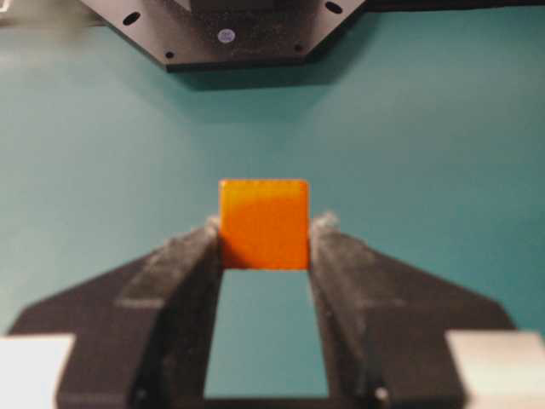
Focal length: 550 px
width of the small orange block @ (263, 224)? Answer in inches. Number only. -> 0.9
